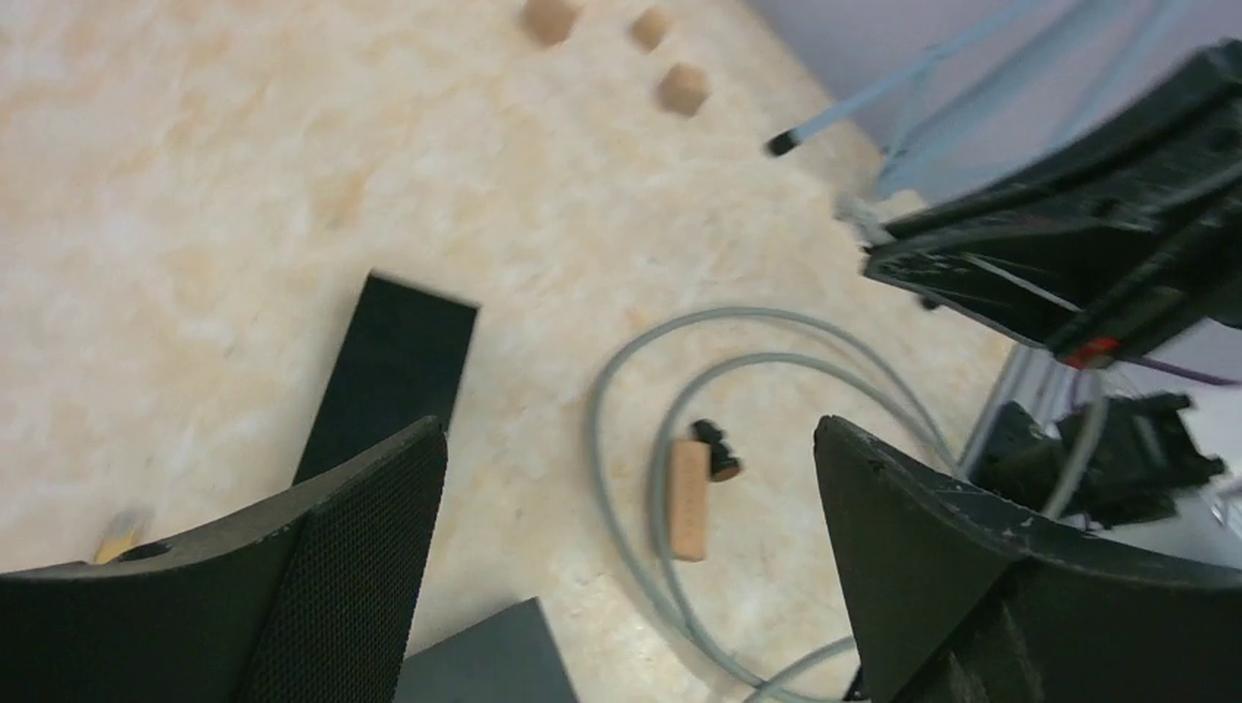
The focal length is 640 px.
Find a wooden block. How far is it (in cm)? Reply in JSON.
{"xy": [687, 453], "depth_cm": 41.7}
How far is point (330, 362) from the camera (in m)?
0.351
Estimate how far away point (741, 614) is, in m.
0.400
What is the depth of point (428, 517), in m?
0.135
